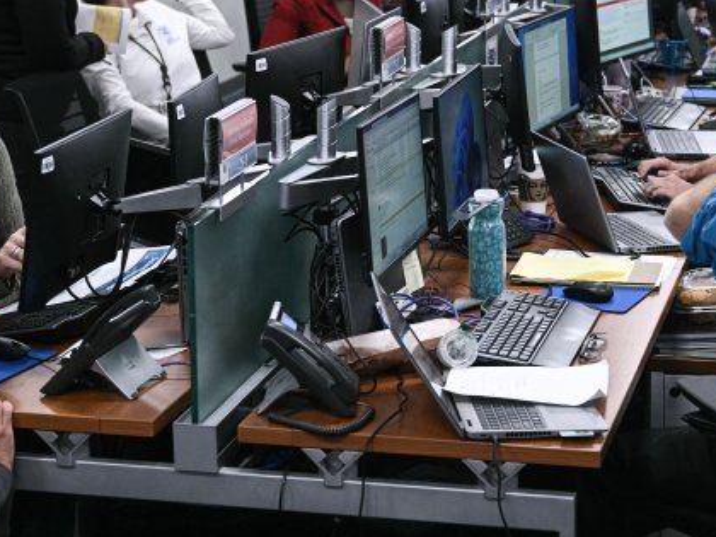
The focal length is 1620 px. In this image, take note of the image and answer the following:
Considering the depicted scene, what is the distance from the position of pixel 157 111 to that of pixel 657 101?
64.2 inches

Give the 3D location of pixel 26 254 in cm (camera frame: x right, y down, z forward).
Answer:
(-58, -2, 282)

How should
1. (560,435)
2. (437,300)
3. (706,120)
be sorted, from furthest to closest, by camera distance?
(706,120) → (437,300) → (560,435)

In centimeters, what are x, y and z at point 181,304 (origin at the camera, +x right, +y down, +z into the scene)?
(-30, 6, 272)

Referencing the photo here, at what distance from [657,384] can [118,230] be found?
3.58 ft

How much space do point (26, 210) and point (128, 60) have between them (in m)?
2.16

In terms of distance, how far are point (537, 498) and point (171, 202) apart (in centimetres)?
75

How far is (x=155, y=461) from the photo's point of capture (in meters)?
3.03

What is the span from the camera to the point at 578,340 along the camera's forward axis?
295 centimetres

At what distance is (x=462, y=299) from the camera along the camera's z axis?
325cm

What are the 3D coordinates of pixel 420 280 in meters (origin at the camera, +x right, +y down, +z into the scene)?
(0.12, 0.02, 3.18)

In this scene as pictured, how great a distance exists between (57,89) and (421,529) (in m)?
1.57

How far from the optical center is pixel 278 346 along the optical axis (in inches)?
103

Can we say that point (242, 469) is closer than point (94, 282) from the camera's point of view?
Yes

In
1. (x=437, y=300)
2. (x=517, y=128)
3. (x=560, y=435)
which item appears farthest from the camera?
(x=517, y=128)

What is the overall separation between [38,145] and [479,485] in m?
1.93

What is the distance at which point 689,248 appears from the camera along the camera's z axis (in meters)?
2.55

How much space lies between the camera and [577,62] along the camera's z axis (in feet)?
15.0

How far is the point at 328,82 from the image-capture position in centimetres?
397

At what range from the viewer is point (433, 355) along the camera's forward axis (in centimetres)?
283

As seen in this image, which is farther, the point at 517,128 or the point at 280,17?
the point at 280,17

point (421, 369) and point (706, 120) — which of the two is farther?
point (706, 120)

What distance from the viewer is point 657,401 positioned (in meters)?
3.24
